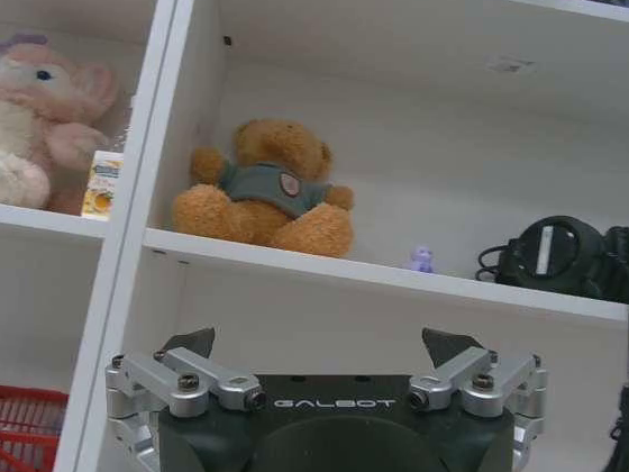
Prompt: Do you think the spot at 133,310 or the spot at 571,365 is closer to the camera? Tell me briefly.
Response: The closer one is the spot at 133,310.

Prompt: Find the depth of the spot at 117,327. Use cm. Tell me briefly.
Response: Looks like 41.7 cm.

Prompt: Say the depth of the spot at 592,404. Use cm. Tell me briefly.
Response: The camera is 69.0 cm from the spot at 592,404.

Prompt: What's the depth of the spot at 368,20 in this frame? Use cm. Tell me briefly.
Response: 57.7 cm or so.

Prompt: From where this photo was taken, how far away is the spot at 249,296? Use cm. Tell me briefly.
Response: Depth: 66.7 cm.

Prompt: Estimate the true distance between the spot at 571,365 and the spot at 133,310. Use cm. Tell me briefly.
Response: About 64.9 cm, straight-line.

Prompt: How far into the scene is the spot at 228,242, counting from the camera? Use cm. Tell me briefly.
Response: 43.9 cm, roughly.

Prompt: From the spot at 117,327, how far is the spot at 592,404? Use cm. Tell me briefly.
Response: Best guess: 69.8 cm.

